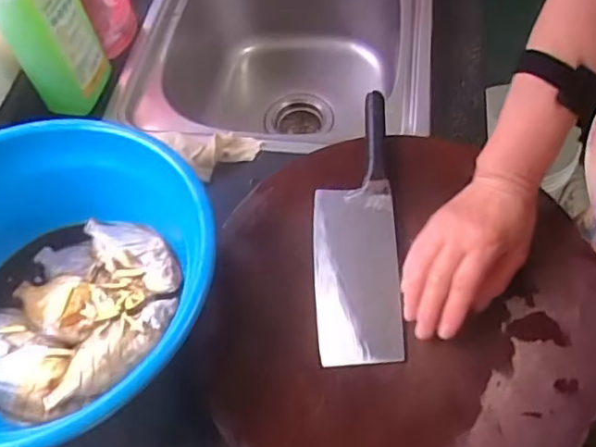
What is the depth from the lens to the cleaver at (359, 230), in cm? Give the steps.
Edge pixels: (368, 93), (387, 364)
Real size across the line of sight ≈ 25.9 cm
Size in the image = √((387 − 368)² + (364 − 93)²) = 272 px
Focal length ≈ 600 px
Depth = focal length × real size ÷ size in the image = 600 × 25.9 ÷ 272 = 57.1 cm
